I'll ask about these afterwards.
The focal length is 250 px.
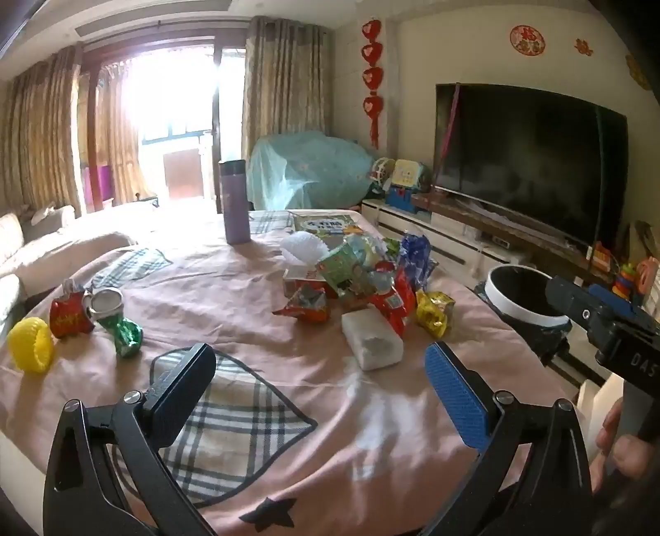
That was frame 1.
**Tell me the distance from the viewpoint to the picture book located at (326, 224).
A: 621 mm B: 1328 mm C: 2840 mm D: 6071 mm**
A

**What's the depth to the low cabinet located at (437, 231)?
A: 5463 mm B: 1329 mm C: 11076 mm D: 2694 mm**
B

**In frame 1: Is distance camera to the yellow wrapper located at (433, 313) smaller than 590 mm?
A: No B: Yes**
B

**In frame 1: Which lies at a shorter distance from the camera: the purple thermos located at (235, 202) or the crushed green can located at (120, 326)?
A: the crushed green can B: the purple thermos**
A

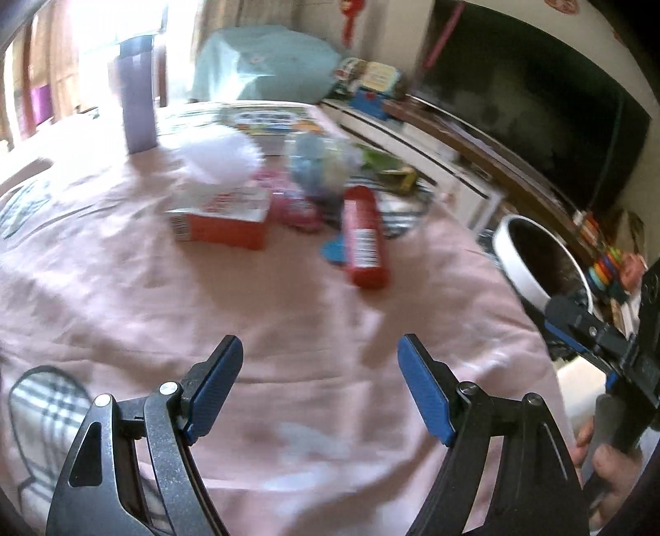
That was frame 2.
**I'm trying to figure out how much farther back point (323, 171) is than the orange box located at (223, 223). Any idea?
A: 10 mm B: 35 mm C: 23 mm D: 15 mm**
B

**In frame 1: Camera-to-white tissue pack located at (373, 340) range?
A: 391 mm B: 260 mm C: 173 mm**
B

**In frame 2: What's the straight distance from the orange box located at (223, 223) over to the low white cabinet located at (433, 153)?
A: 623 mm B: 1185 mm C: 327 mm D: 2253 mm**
B

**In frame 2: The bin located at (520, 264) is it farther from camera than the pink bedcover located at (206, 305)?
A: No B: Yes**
B

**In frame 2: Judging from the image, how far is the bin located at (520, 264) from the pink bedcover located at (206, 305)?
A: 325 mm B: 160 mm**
A

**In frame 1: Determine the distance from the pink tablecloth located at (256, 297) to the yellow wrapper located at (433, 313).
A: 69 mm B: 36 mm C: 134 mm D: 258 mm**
D

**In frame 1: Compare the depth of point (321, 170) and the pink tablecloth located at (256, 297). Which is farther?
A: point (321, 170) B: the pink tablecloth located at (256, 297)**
A

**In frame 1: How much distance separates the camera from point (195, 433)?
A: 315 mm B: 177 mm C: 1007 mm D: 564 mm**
B

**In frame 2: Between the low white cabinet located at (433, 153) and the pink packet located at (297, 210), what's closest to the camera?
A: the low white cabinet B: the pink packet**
B

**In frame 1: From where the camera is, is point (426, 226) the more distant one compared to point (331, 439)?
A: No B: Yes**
B

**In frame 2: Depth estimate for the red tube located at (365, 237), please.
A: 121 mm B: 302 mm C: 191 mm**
C

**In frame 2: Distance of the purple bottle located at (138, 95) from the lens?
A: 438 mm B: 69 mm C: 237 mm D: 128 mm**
C

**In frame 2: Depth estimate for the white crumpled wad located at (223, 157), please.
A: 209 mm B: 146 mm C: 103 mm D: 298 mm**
A

